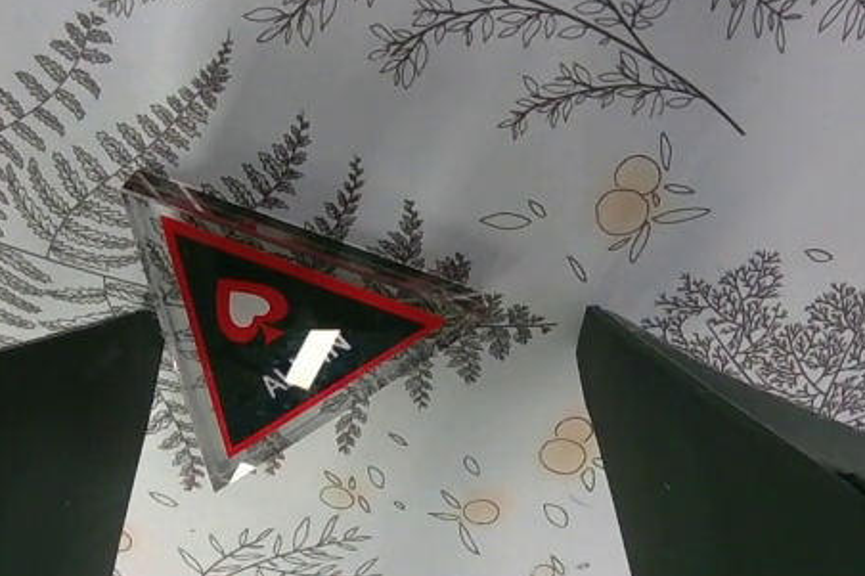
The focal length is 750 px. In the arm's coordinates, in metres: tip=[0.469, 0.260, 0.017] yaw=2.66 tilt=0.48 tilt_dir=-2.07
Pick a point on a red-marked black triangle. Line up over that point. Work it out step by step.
Red-marked black triangle: at (288, 333)
Where the gripper would land: (364, 328)
Gap right in the picture: about -0.015 m
Gap up in the picture: about 0.001 m
Picture right, in the arm's axes = (cos(yaw), sin(yaw)) = (cos(2.66), sin(2.66)) = (-0.886, 0.463)
Picture up, in the arm's axes = (-sin(yaw), cos(yaw)) = (-0.463, -0.886)
Move = gap right * picture right + gap up * picture up = -0.015 * (-0.886, 0.463) + 0.001 * (-0.463, -0.886) = (0.013, -0.008) m
New position = tip + move = (0.469, 0.260) + (0.013, -0.008) = (0.482, 0.252) m
Length of the move = sqrt(0.013^2 + (-0.008)^2) = 0.015 m
Lined up before moving (within 0.02 m)? 0.015 < 0.02, so yes
